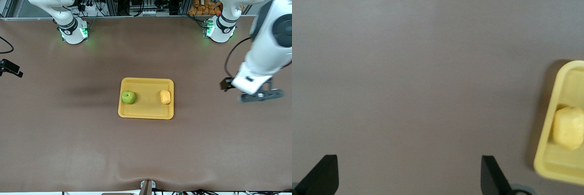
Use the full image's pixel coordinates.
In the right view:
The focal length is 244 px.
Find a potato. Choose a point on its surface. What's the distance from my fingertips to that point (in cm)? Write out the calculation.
Where the fingertips would meet: at (409, 171), depth ≈ 16.4 cm
Potato: at (569, 127), depth ≈ 47.1 cm
Ahead = object depth - fingertip depth = 47.1 - 16.4 = 30.7 cm
Right of the fingertips ≈ 29.3 cm
Down from the fingertips ≈ 3.1 cm
Distance = √(ahead² + right² + down²) = √(30.7² + 29.3² + 3.1²) = 42.6 cm
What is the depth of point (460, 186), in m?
0.59
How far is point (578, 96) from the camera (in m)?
0.49
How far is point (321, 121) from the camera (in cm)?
62.0
